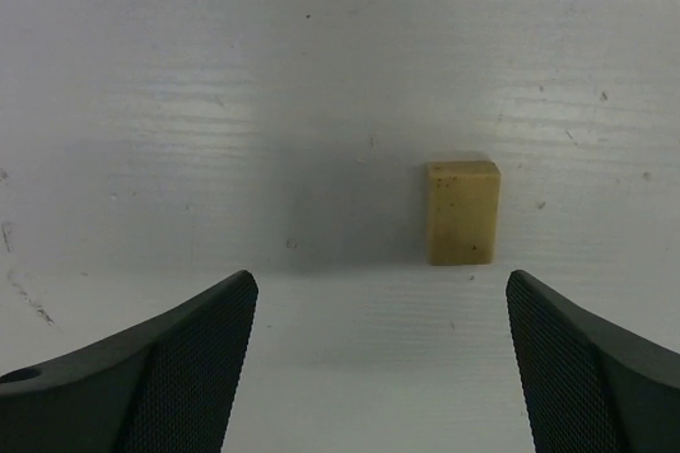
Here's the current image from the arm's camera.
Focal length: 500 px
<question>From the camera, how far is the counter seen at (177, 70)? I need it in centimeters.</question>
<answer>Its depth is about 14.3 cm.</answer>
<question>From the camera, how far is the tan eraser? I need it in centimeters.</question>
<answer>Its depth is about 15.6 cm.</answer>
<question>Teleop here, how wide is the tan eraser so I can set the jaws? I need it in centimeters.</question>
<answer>About 2.2 cm across.</answer>
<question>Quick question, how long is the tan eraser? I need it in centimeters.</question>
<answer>I'd say 3.4 cm.</answer>
